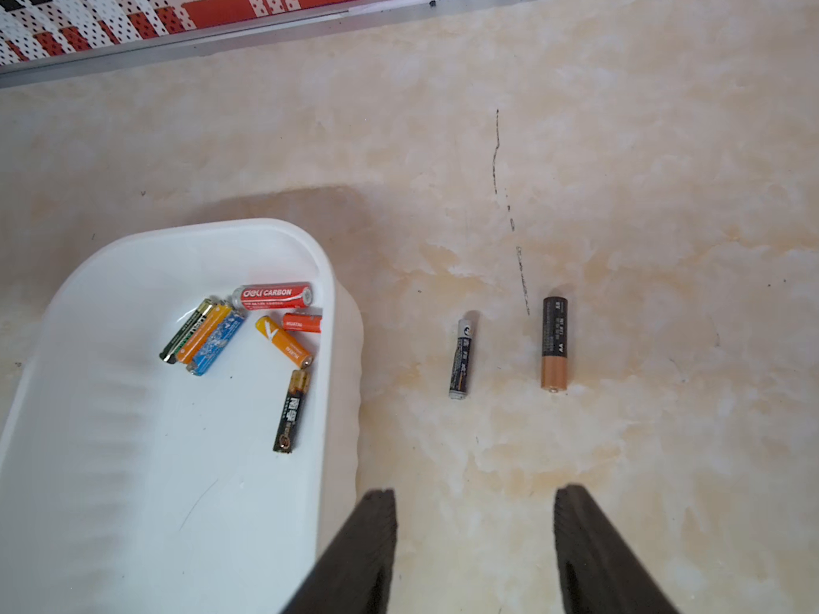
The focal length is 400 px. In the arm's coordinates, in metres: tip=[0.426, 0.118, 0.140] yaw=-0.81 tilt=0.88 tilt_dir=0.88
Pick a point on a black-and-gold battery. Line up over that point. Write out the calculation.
Black-and-gold battery: pixel (298, 384)
Spot straight below the gripper: (506, 497)
Error right in the image ≈ -0.122 m
Error up in the image ≈ 0.056 m
Image right, in the arm's axes = (cos(yaw), sin(yaw)) = (cos(-0.81), sin(-0.81)) = (0.689, -0.724)
Image up, in the arm's axes = (-sin(yaw), cos(yaw)) = (0.724, 0.689)
Move = error right × image right + error up × image up = -0.122 × (0.689, -0.724) + 0.056 × (0.724, 0.689) = (-0.044, 0.127) m
Goal = tip + move = (0.426, 0.118) + (-0.044, 0.127) = (0.382, 0.245) m
Length of the move = √((-0.044)² + 0.127²) = 0.134 m
Lined up before moving (within 0.02 m)? 0.134 ≥ 0.02, so no
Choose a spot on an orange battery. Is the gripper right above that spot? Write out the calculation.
Orange battery: pixel (219, 312)
Spot straight below the gripper: (506, 497)
Error right in the image ≈ -0.181 m
Error up in the image ≈ 0.100 m
Image right, in the arm's axes = (cos(yaw), sin(yaw)) = (cos(-0.81), sin(-0.81)) = (0.689, -0.724)
Image up, in the arm's axes = (-sin(yaw), cos(yaw)) = (0.724, 0.689)
Move = error right × image right + error up × image up = -0.181 × (0.689, -0.724) + 0.100 × (0.724, 0.689) = (-0.052, 0.200) m
Goal = tip + move = (0.426, 0.118) + (-0.052, 0.200) = (0.374, 0.318) m
Length of the move = √((-0.052)² + 0.200²) = 0.207 m
Lined up (within 0.02 m)? 0.207 ≥ 0.02, so no
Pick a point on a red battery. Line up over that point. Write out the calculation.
Red battery: pixel (294, 322)
Spot straight below the gripper: (506, 497)
Error right in the image ≈ -0.127 m
Error up in the image ≈ 0.091 m
Image right, in the arm's axes = (cos(yaw), sin(yaw)) = (cos(-0.81), sin(-0.81)) = (0.689, -0.724)
Image up, in the arm's axes = (-sin(yaw), cos(yaw)) = (0.724, 0.689)
Move = error right × image right + error up × image up = -0.127 × (0.689, -0.724) + 0.091 × (0.724, 0.689) = (-0.022, 0.155) m
Goal = tip + move = (0.426, 0.118) + (-0.022, 0.155) = (0.404, 0.273) m
Length of the move = √((-0.022)² + 0.155²) = 0.157 m
Lined up before moving (within 0.02 m)? 0.157 ≥ 0.02, so no
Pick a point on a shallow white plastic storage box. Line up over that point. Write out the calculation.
Shallow white plastic storage box: pixel (149, 536)
Spot straight below the gripper: (506, 497)
Error right in the image ≈ -0.204 m
Error up in the image ≈ -0.021 m
Image right, in the arm's axes = (cos(yaw), sin(yaw)) = (cos(-0.81), sin(-0.81)) = (0.689, -0.724)
Image up, in the arm's axes = (-sin(yaw), cos(yaw)) = (0.724, 0.689)
Move = error right × image right + error up × image up = -0.204 × (0.689, -0.724) + (-0.021) × (0.724, 0.689) = (-0.156, 0.133) m
Goal = tip + move = (0.426, 0.118) + (-0.156, 0.133) = (0.270, 0.251) m
Length of the move = √((-0.156)² + 0.133²) = 0.205 m
Lined up before moving (within 0.02 m)? 0.205 ≥ 0.02, so no
